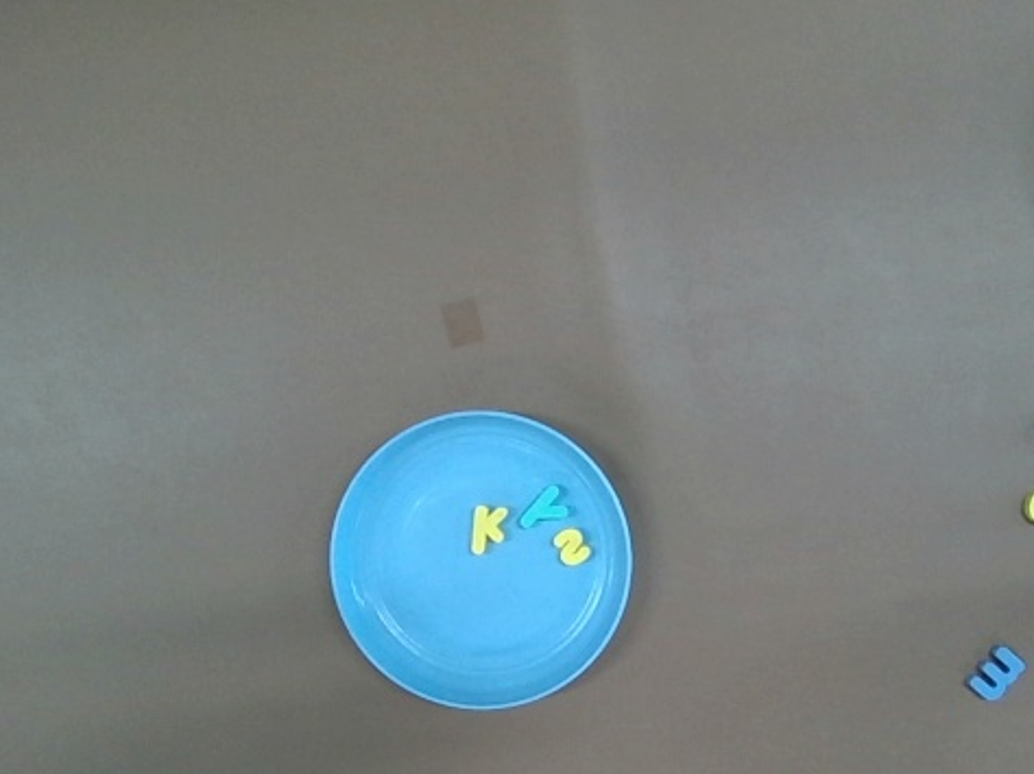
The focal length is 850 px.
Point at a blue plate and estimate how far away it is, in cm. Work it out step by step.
Pixel: (474, 620)
Endpoints: (332, 560), (631, 560)
Apparent size = 631 - 332 = 299 px
Actual size: about 19.6 cm
Distance from the camera = focal length * actual size / apparent size = 850 * 19.6 / 299 = 55.7 cm
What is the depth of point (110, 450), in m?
0.569
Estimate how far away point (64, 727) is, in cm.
58.0
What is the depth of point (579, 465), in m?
0.558
